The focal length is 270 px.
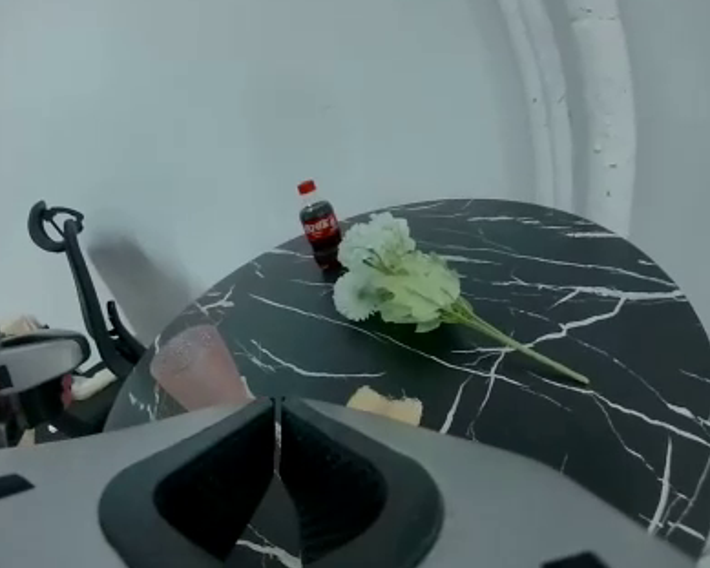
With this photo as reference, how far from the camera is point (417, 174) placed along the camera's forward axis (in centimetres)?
83.1

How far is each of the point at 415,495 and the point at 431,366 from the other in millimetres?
236

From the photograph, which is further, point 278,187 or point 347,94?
point 278,187

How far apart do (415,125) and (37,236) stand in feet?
3.807

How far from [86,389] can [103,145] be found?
3.043 ft

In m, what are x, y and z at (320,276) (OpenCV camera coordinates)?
(-0.062, -0.013, 0.497)

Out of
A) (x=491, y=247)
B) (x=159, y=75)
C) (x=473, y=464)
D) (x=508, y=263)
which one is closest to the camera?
(x=473, y=464)

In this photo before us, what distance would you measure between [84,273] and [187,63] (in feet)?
2.319

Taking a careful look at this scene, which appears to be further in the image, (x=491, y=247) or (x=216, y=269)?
(x=216, y=269)

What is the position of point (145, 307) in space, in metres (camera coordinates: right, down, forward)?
(-0.921, 0.123, 0.994)

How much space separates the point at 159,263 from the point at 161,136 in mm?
502

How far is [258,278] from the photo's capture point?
55.9 cm

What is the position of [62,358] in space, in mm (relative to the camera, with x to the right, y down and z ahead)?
(-189, 57, 116)

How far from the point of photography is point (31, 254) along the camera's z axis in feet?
2.413

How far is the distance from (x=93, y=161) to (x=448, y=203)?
1185 millimetres

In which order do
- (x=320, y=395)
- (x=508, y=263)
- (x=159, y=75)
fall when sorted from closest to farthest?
(x=320, y=395) < (x=508, y=263) < (x=159, y=75)

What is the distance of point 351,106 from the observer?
71.7 centimetres

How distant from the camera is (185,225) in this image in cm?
84.4

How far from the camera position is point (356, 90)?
69.5 centimetres

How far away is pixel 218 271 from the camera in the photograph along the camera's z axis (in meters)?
0.945

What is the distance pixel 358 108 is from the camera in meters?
0.722

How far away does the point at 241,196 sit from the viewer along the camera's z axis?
0.817 m

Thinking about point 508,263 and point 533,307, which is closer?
point 533,307
